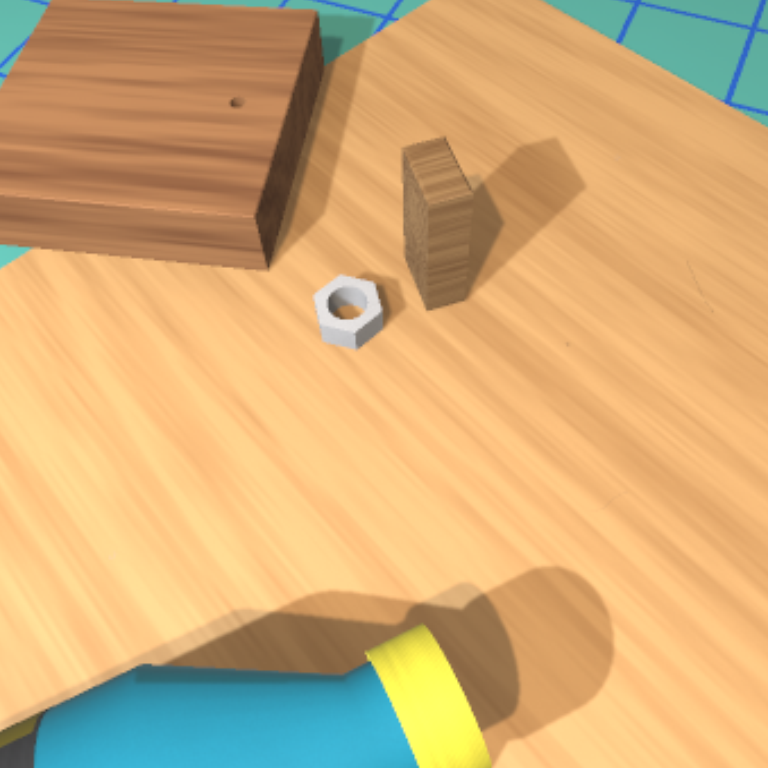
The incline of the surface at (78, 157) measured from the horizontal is 0°.
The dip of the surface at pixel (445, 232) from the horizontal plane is 90°.
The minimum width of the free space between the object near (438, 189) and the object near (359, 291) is 14 mm.
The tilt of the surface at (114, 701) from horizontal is 46°.
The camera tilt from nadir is 29°.
